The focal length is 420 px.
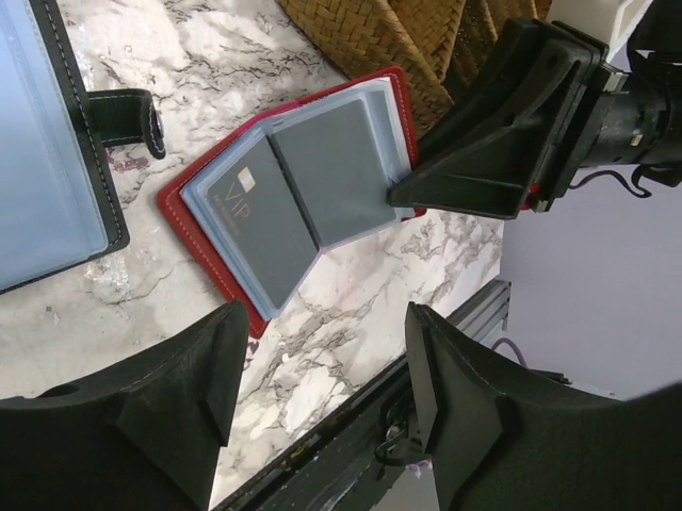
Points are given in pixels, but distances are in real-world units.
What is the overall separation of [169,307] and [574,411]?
0.648 ft

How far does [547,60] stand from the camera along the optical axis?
209 mm

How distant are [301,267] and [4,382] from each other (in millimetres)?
151

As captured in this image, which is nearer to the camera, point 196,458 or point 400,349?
point 196,458

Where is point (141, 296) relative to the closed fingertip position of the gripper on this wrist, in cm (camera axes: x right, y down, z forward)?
(-8.7, -0.2, 4.3)

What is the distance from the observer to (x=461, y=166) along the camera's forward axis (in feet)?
0.789

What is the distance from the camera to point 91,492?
62 mm

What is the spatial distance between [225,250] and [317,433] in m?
0.192

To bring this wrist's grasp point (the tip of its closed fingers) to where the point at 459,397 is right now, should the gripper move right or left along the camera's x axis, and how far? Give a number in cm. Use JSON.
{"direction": "right", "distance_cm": 3.0}

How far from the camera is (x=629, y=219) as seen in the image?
0.582 meters

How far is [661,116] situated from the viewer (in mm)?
242

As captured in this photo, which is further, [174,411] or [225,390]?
[225,390]

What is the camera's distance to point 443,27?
270 millimetres

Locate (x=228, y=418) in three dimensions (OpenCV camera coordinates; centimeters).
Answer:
(-3.5, 4.8, 12.5)

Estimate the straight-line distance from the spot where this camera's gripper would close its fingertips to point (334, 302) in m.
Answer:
0.170

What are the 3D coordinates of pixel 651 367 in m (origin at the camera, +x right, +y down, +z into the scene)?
(0.456, 0.159, 0.613)

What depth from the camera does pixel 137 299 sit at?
0.192 meters

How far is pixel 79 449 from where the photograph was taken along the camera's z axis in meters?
0.055

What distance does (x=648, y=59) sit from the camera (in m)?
0.254

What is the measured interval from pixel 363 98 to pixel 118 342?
172mm

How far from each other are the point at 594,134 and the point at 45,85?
252 mm

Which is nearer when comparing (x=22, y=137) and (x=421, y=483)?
(x=22, y=137)

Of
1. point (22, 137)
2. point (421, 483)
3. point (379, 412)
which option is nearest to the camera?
point (22, 137)

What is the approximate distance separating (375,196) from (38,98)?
0.567ft

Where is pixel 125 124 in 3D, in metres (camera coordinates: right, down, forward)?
(-0.086, -0.054, 0.162)

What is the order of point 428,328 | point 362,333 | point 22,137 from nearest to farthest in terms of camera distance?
1. point 428,328
2. point 22,137
3. point 362,333

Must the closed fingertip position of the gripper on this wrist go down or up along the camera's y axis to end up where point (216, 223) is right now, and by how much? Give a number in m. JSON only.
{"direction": "up", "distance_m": 0.037}
